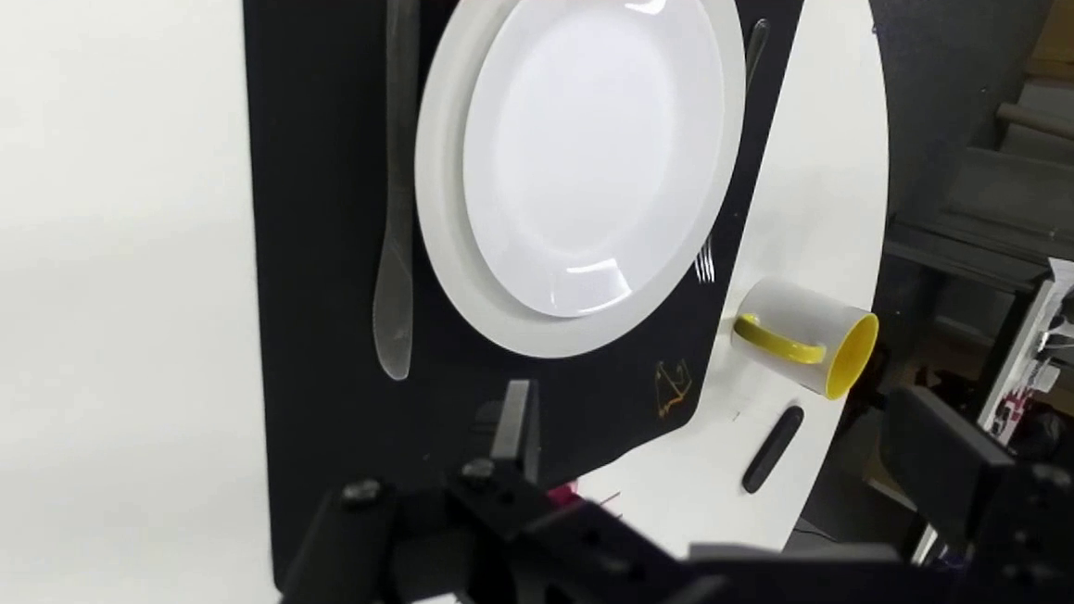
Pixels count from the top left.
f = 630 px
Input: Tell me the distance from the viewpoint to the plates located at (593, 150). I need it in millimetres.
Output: 364 mm
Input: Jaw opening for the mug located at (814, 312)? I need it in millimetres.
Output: 77 mm
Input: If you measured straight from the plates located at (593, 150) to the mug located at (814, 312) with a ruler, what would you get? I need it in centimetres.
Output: 27.6 cm
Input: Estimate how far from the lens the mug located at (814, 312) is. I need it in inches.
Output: 21.3 in
